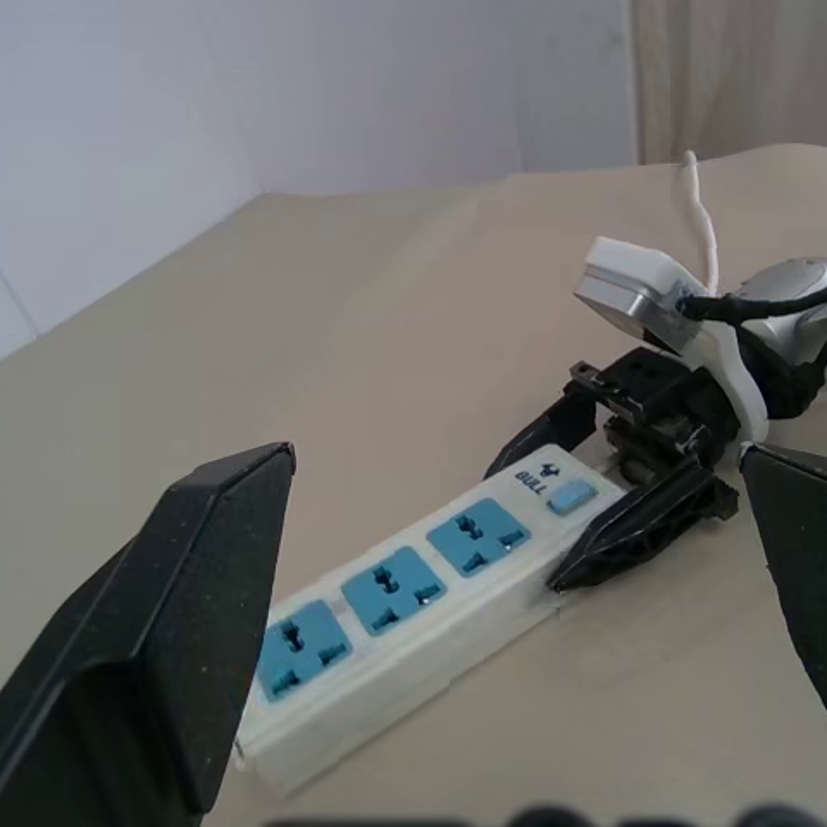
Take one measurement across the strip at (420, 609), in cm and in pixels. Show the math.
True size ≈ 6.5 cm
Opposite edges: (377, 544), (464, 673)
Apparent size = √((464 - 377)² + (673 - 544)²) = 156 px
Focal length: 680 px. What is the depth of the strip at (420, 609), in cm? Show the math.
Depth = focal length × true size / apparent size = 680 × 6.5 / 156 = 28.3 cm
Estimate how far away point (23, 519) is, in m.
0.442
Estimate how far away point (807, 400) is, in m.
0.300
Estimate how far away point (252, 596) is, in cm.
8.5
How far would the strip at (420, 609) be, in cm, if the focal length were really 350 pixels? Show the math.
Depth = focal length × true size / apparent size = 350 × 6.5 / 156 = 14.6 cm
